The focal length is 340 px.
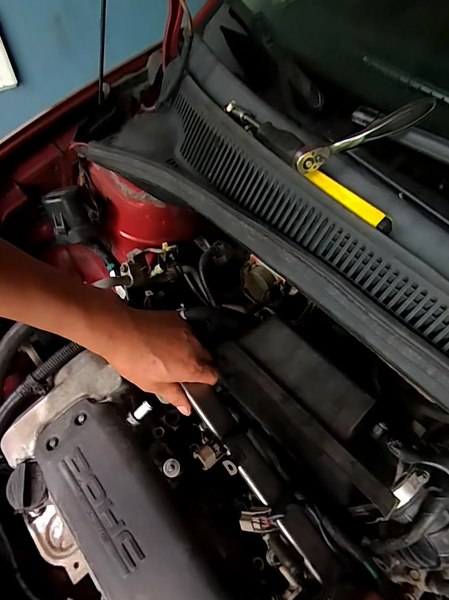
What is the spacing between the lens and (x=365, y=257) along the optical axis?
35.1 cm

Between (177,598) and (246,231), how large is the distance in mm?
391

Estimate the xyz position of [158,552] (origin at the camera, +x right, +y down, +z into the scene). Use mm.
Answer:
(-69, 263, 343)

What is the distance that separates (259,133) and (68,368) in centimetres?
39.8

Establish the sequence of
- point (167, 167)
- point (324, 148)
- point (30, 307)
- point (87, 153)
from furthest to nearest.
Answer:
point (87, 153) → point (167, 167) → point (324, 148) → point (30, 307)

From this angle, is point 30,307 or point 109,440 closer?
point 30,307

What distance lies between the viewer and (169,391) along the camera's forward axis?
37.2 cm

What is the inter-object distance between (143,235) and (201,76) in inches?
10.56

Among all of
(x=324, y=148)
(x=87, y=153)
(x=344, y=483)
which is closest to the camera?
(x=324, y=148)

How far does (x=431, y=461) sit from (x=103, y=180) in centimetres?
59.2

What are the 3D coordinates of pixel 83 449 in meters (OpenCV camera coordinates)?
(-0.171, 0.181, 0.401)

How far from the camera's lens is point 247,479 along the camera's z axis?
0.360 meters

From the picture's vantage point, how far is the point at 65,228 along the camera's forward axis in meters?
0.584

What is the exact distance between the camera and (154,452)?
1.351 ft

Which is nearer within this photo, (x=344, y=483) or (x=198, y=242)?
(x=344, y=483)

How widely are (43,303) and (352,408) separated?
31.5 centimetres

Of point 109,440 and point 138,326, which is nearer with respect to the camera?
point 138,326

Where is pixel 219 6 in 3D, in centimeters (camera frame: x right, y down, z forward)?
(-1.0, -49.9, 61.8)

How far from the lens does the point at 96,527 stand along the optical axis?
1.187 ft

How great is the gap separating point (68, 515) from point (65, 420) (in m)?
0.110

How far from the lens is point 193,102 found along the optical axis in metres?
0.510

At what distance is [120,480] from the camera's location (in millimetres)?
382

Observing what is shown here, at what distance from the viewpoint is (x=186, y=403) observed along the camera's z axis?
38.4cm
